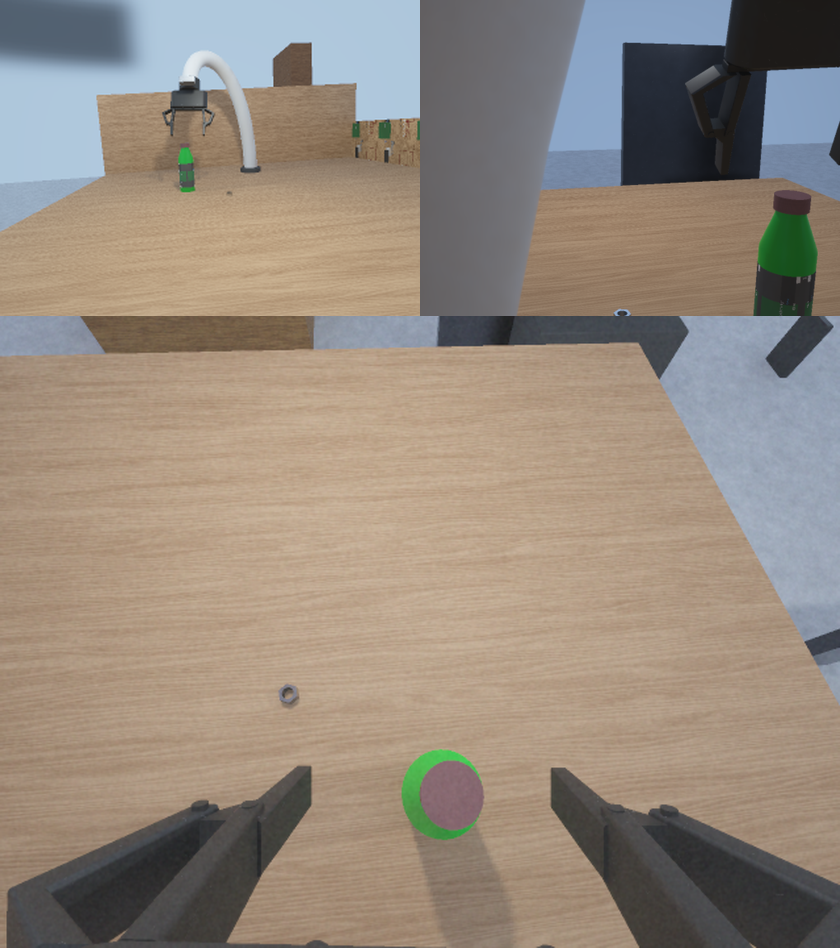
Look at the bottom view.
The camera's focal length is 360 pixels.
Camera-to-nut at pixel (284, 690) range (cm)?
33.7 cm

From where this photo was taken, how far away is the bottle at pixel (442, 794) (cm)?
16.9 cm

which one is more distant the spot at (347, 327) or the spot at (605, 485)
the spot at (347, 327)

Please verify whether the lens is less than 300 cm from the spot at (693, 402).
yes

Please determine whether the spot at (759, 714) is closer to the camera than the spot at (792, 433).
yes

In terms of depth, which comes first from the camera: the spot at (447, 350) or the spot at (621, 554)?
the spot at (621, 554)

